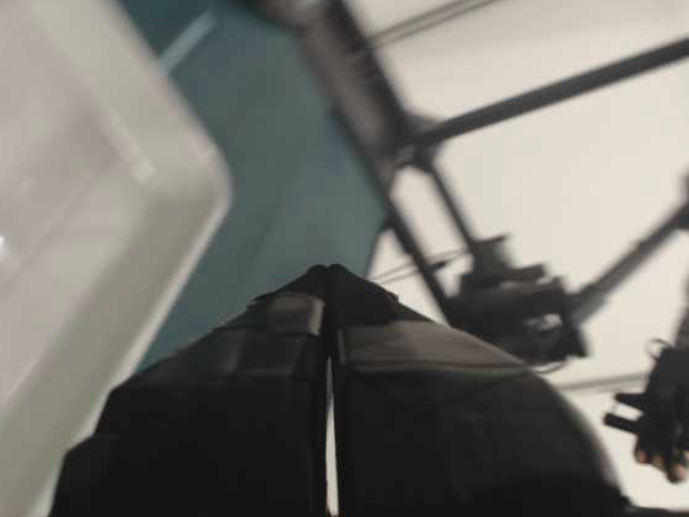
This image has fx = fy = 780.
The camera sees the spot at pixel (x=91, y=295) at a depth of 43 centimeters.
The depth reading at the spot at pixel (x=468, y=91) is 143 centimeters.
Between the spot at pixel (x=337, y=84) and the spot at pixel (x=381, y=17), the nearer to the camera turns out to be the spot at pixel (x=337, y=84).
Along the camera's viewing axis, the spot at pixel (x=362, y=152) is 81 centimeters out.
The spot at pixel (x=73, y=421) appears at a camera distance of 36 centimeters.
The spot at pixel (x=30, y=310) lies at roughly 39 centimeters from the camera.
